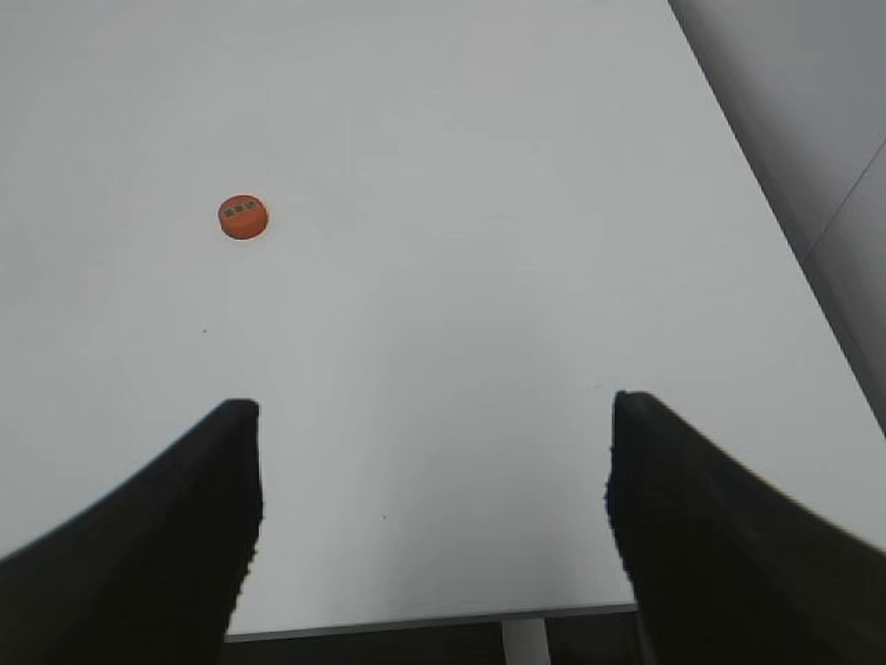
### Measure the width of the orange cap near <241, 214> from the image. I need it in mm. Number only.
29

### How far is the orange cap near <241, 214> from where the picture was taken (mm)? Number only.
429

